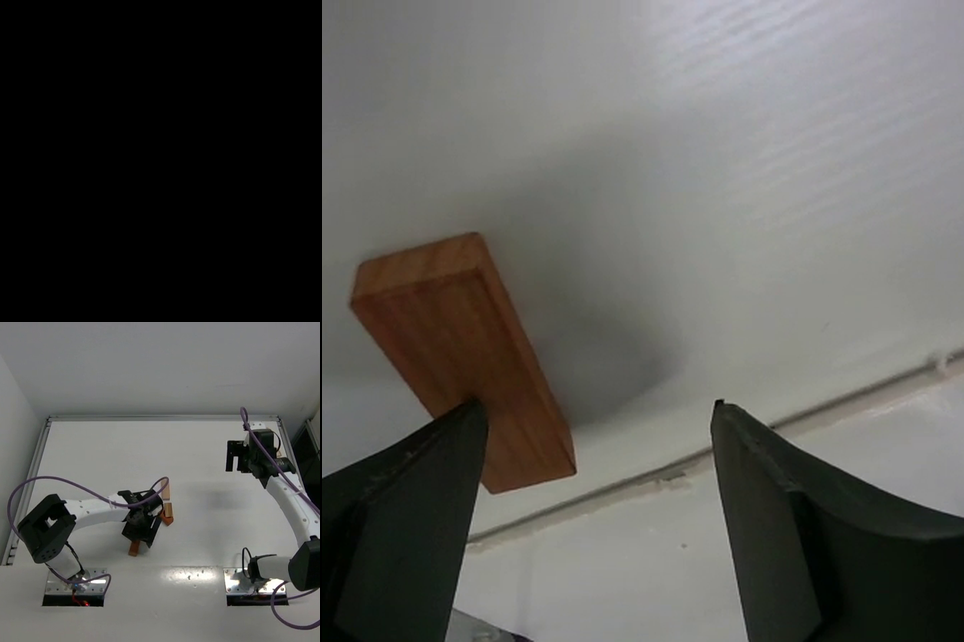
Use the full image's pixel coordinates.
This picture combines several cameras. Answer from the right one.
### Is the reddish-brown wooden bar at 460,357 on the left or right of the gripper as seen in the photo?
left

